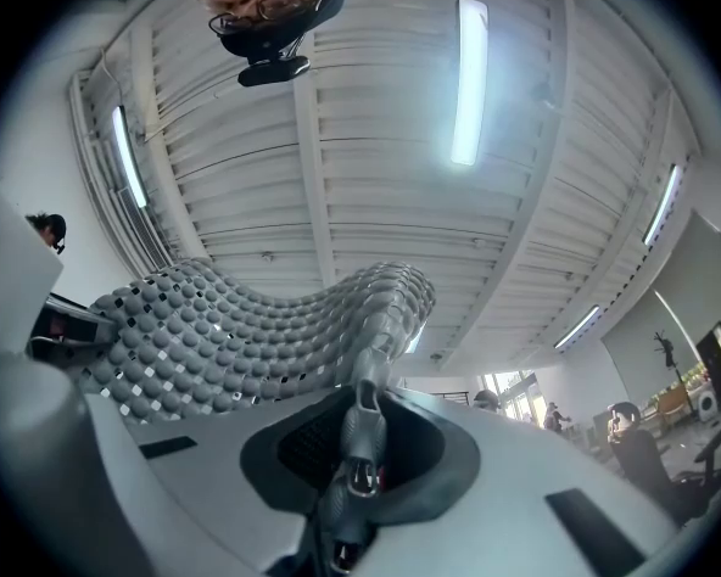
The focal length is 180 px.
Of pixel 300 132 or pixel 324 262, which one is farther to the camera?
pixel 324 262

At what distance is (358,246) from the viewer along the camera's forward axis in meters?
1.842

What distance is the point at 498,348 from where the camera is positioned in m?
2.995

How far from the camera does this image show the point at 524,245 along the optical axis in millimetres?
1382

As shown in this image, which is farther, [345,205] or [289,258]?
[289,258]

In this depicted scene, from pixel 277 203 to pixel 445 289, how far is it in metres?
2.063

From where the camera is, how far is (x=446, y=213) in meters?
1.519

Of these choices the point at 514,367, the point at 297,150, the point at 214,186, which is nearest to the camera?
the point at 297,150

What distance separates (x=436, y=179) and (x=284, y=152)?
1.276 m

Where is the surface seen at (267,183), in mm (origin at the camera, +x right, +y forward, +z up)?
(-844, 1448, 956)

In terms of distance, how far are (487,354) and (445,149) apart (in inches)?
146.22

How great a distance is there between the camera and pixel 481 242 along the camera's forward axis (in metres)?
1.648

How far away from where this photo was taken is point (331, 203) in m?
1.570

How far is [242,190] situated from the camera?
1483 mm

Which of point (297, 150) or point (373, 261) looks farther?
point (373, 261)

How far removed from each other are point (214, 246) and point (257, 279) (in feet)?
2.235

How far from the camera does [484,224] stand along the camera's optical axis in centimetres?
152.6

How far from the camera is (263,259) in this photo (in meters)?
2.017

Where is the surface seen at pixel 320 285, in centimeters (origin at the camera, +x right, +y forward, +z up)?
(-49.1, 224.7, 3.9)

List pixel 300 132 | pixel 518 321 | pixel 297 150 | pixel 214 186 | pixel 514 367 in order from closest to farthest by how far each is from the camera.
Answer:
1. pixel 300 132
2. pixel 297 150
3. pixel 214 186
4. pixel 518 321
5. pixel 514 367

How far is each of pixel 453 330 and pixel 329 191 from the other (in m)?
2.582

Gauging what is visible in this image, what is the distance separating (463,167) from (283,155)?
1483 millimetres

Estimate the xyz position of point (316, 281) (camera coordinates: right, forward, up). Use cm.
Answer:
(-54.4, 221.1, 8.3)
